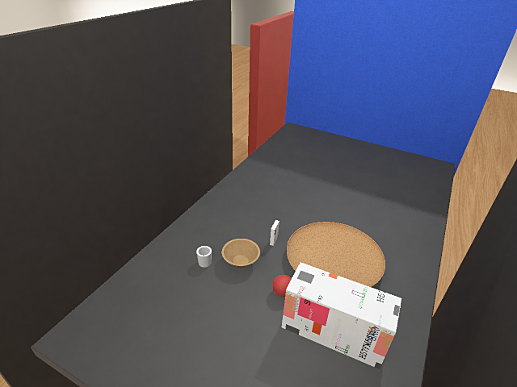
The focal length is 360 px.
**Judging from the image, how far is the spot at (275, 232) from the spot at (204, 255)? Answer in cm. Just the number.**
16.8

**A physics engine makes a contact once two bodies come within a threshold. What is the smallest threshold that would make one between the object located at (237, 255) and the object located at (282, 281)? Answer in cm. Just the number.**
5.8

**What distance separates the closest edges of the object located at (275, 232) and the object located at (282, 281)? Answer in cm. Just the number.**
11.2

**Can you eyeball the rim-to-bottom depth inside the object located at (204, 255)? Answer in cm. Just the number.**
3.2

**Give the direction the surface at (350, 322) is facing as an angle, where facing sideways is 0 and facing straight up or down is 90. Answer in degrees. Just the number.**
0

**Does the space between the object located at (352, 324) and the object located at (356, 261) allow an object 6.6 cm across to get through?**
no

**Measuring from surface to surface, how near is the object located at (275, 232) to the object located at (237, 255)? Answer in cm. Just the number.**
4.3

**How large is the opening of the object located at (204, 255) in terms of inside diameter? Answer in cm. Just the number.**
2.5

